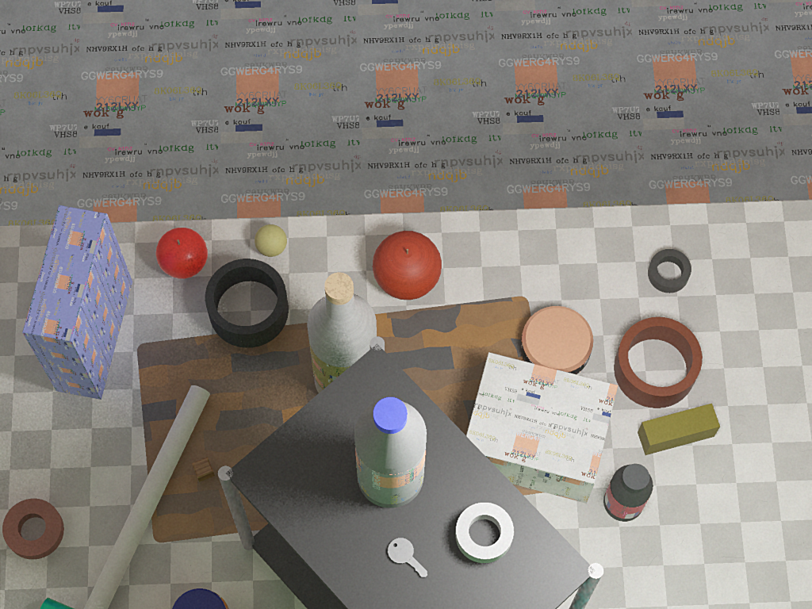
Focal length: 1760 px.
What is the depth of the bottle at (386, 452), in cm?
160.7
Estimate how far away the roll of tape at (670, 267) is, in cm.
220.0
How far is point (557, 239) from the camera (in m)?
2.17
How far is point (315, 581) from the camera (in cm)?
200.6
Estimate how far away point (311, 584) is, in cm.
200.5
